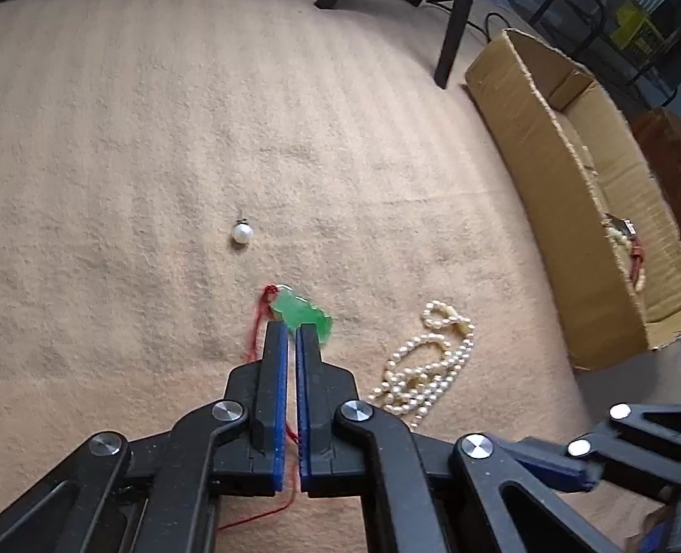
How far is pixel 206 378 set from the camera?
0.140 m

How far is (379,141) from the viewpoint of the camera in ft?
0.728

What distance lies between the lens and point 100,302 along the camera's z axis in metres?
0.132

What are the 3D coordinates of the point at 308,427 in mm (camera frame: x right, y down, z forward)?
(-6, 33, 81)

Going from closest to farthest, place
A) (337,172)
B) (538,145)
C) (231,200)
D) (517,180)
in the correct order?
(231,200) < (337,172) < (538,145) < (517,180)

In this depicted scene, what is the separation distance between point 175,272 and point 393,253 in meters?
0.106

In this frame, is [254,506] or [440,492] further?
[254,506]

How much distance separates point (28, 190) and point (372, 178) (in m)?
0.176

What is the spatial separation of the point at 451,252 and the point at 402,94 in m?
0.122

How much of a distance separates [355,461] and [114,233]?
13.2 cm

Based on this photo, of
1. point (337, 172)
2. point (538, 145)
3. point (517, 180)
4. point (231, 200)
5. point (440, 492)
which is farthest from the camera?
point (517, 180)

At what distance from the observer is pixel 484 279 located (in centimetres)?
21.7

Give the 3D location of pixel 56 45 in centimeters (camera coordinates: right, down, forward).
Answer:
(-16.8, -13.7, 15.5)

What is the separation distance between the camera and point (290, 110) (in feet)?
0.669

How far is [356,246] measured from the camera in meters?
0.189

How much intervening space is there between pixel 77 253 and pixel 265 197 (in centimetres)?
9.0

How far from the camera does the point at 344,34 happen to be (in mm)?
255

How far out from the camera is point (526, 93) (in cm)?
22.4

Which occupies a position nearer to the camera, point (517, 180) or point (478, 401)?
point (478, 401)

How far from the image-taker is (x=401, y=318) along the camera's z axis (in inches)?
7.31

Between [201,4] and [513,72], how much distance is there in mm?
230

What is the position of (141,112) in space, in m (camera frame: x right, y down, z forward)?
(-0.100, -0.083, 0.166)
